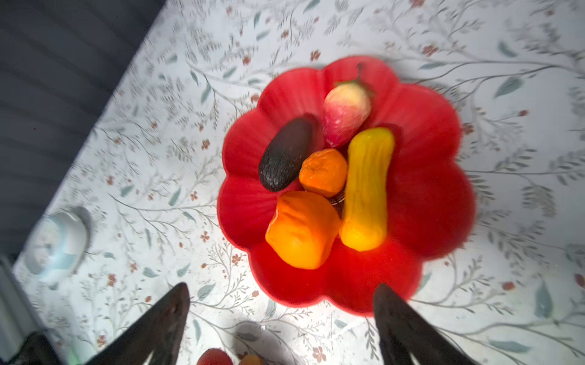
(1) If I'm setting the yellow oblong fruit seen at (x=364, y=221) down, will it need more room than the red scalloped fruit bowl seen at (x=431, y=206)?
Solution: no
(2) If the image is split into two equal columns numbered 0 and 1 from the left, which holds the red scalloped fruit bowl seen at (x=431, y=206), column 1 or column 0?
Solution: column 1
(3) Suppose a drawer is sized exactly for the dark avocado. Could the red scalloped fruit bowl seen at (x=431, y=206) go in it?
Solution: no
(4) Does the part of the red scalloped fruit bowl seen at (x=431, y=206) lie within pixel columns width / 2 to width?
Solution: yes
